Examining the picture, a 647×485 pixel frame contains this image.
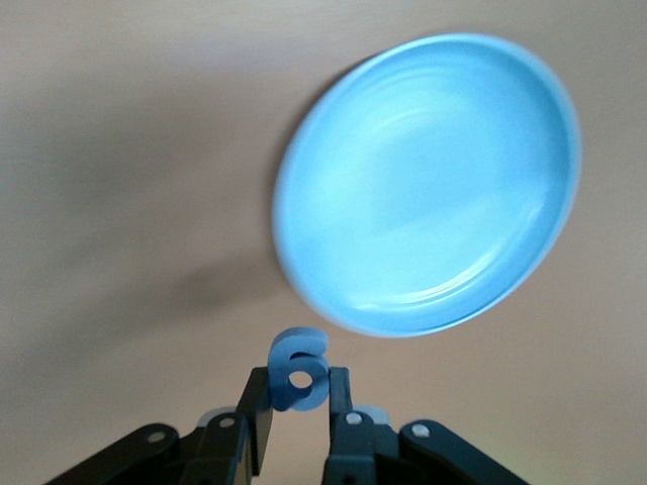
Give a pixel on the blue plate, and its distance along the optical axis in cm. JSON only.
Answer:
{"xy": [425, 181], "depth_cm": 25.5}

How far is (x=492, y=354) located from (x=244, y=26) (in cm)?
32.6

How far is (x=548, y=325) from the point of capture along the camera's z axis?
352 mm

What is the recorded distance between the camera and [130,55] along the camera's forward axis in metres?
0.198

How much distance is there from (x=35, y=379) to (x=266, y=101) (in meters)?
0.248

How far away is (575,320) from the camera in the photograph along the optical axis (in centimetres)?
35.7

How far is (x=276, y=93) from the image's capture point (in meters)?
0.220

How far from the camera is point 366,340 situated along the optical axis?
0.315m

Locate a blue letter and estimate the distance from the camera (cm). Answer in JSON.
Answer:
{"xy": [299, 370], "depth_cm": 15.1}

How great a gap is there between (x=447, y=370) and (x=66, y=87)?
0.346 m

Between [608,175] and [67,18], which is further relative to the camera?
[608,175]

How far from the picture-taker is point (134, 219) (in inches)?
9.26

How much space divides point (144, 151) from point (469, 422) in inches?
15.06

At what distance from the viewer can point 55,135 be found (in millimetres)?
207

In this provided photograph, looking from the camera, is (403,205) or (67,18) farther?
(403,205)

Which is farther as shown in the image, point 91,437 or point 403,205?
point 91,437

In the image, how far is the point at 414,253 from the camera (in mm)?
278

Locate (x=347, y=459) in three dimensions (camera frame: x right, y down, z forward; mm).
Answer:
(5, 51, 92)

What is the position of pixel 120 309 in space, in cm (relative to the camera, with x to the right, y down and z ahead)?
(-13.7, 4.4, 26.0)
